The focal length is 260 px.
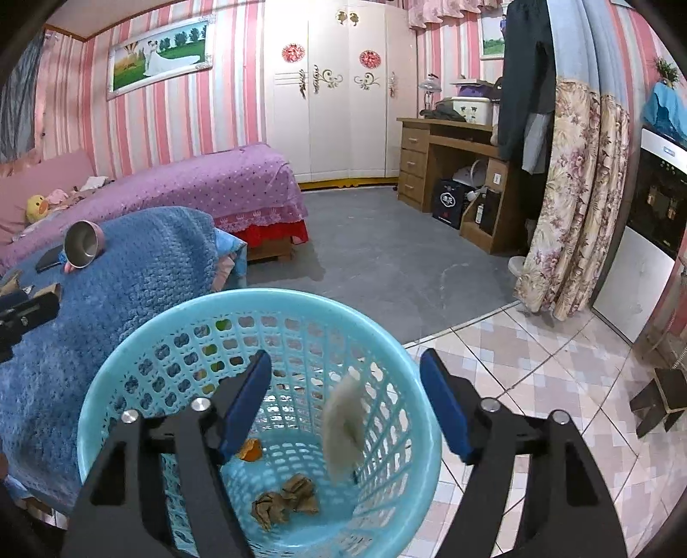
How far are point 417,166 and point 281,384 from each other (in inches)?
78.21

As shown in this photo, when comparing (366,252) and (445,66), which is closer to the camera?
(366,252)

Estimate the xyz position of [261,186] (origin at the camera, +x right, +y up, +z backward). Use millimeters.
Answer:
(-338, 393, -1000)

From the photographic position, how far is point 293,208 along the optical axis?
106.9 cm

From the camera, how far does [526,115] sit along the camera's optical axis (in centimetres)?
79.2

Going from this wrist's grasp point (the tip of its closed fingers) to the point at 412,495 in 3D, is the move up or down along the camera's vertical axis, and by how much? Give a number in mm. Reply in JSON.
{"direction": "down", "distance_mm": 69}

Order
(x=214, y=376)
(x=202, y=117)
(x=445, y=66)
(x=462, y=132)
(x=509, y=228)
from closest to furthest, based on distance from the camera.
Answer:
1. (x=214, y=376)
2. (x=509, y=228)
3. (x=462, y=132)
4. (x=445, y=66)
5. (x=202, y=117)

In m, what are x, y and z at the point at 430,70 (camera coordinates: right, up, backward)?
(0.883, 2.156, -1.943)

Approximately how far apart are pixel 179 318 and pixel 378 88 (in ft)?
9.041

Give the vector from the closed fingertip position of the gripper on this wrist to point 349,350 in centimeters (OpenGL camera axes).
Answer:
(0.3, -2.0, -8.5)

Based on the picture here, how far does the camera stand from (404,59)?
6.470 feet

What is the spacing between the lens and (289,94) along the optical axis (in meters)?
1.893

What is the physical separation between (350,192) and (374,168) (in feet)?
1.447

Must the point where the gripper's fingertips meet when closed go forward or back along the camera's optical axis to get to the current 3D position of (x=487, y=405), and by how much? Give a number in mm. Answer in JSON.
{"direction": "back", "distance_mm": 61}

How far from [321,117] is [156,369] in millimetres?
2501

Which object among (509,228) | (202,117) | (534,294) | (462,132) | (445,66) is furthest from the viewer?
(202,117)

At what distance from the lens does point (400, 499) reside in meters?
0.103

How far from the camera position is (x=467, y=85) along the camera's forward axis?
4.633ft

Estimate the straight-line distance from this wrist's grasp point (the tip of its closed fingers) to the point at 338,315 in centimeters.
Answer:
8.3

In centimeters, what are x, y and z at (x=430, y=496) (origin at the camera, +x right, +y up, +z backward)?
(4.1, -10.3, -9.1)

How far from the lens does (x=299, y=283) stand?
1139mm

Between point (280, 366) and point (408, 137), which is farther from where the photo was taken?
point (408, 137)

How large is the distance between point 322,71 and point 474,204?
5.912 ft

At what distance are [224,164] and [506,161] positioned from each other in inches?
56.62

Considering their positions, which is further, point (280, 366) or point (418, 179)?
point (418, 179)

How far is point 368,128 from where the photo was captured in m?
2.302

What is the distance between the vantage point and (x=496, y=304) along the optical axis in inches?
39.56
